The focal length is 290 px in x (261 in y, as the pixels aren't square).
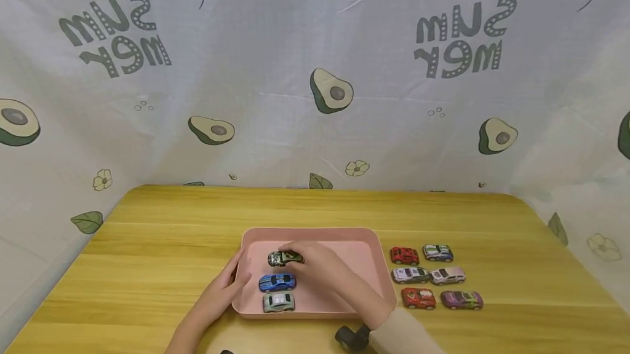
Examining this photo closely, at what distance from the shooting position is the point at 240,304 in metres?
0.489

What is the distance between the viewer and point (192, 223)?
0.613 meters

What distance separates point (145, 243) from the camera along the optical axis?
573 mm

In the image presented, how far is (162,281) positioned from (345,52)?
1.857 feet

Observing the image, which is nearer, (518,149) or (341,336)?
(341,336)

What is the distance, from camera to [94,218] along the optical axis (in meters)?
0.589

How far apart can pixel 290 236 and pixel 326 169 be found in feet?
0.672

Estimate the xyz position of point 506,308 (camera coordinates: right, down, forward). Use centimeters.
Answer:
(31.5, 24.2, 50.4)

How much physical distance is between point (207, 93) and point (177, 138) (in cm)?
14.2

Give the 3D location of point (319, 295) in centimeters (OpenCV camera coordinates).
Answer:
(0.8, 23.3, 51.7)

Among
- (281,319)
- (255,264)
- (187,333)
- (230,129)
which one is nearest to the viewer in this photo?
(187,333)

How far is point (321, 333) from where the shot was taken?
1.494 ft

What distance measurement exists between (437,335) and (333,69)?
0.524 meters

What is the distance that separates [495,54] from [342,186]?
0.426 metres

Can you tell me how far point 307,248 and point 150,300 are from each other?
0.288 meters

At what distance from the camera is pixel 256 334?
17.79 inches

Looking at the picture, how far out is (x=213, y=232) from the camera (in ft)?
1.980

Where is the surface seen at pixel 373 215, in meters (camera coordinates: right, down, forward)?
(0.131, 0.095, 0.656)

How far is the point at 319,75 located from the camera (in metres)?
0.537

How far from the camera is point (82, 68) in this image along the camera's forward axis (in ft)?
1.460

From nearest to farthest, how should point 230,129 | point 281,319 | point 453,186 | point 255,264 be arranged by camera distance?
1. point 281,319
2. point 255,264
3. point 230,129
4. point 453,186
